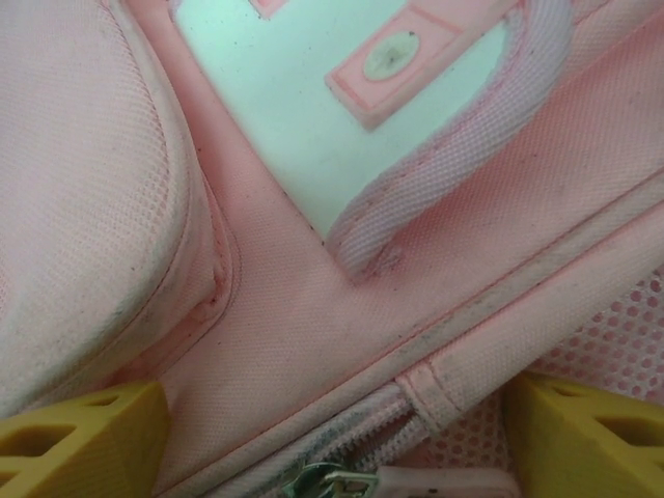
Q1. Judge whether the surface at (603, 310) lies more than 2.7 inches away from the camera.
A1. Yes

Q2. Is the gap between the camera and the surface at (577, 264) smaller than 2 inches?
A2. No

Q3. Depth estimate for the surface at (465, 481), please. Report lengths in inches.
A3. 3.3

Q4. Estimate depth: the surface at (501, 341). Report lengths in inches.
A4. 3.3

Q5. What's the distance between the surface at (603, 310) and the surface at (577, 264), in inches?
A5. 0.6

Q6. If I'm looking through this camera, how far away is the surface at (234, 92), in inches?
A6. 4.5

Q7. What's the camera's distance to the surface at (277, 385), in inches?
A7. 3.7

